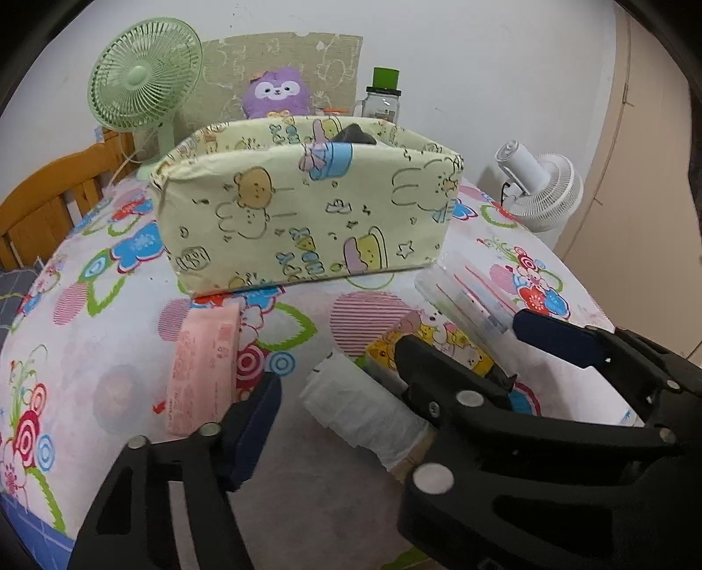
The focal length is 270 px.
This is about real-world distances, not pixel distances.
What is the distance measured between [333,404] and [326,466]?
0.033 metres

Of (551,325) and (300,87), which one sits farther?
(300,87)

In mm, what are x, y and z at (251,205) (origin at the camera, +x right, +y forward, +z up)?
(-56, 132, 55)

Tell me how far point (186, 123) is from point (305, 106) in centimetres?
29.8

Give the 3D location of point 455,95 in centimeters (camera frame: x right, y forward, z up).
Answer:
(27.7, 53.1, 57.8)

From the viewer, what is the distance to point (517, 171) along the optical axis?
57.3 cm

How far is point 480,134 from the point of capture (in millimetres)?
633

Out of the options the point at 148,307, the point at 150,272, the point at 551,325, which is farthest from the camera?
the point at 150,272

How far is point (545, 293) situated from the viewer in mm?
219

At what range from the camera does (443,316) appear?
0.492 feet

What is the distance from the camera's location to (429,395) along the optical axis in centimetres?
7.1

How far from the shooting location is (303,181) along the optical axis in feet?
0.432

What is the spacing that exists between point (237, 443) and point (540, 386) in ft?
0.600

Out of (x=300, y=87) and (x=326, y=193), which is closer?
(x=326, y=193)

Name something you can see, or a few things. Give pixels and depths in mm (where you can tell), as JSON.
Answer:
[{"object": "pale yellow cartoon-print fabric box", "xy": [307, 210], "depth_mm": 146}, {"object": "green fan", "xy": [141, 92]}, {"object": "clear plastic pouch", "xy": [470, 298]}, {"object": "yellow cartoon packet", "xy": [439, 342]}, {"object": "white rolled cloth", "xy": [369, 412], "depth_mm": 113}, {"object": "wooden chair", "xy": [48, 206]}]

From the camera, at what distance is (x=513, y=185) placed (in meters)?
0.615

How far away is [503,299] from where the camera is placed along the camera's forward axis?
16.2cm

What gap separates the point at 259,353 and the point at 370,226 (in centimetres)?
10.5
